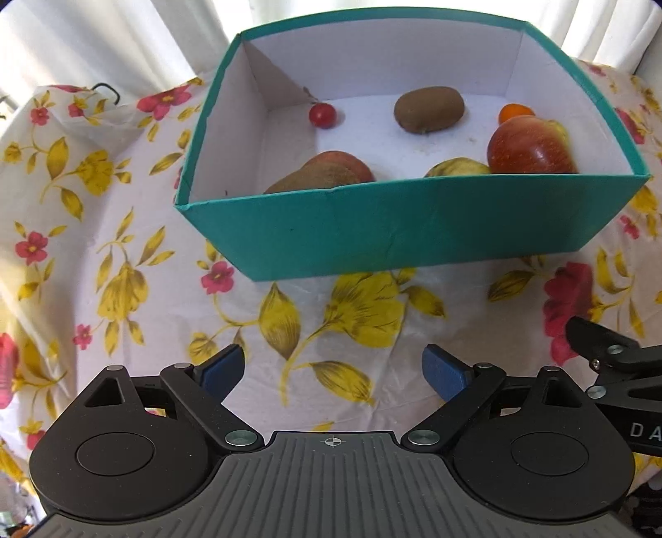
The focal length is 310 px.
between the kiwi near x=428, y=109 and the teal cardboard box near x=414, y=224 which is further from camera The kiwi.
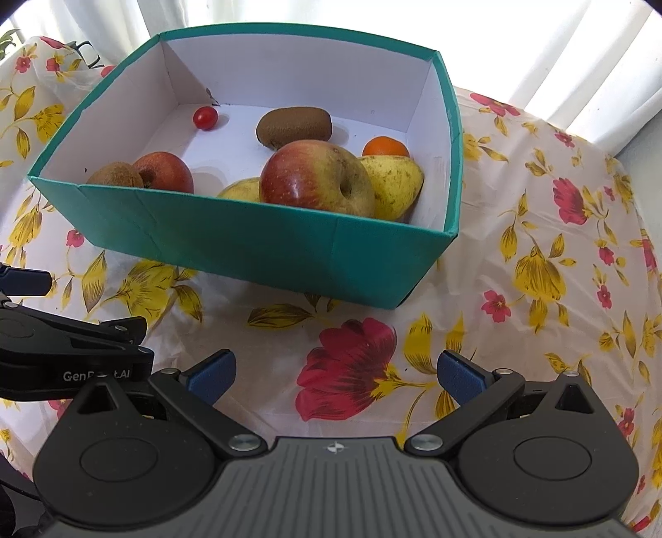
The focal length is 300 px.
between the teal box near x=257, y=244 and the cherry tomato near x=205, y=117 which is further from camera The cherry tomato.
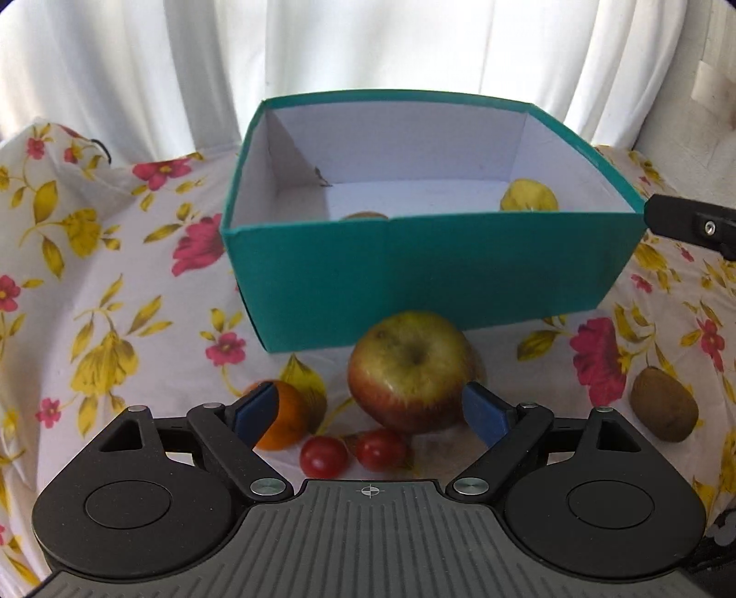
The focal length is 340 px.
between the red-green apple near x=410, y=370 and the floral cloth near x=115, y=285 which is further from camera The floral cloth.
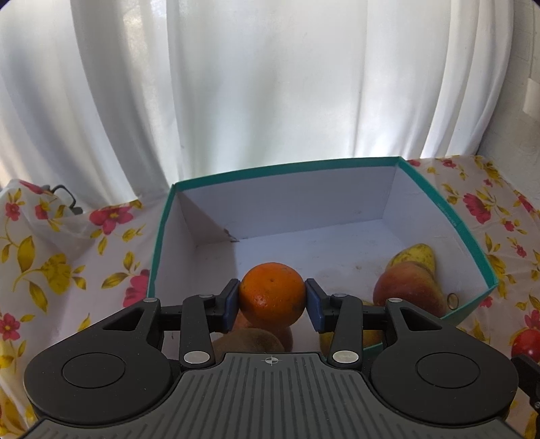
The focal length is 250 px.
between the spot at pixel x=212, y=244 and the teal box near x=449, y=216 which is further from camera The spot at pixel x=212, y=244.
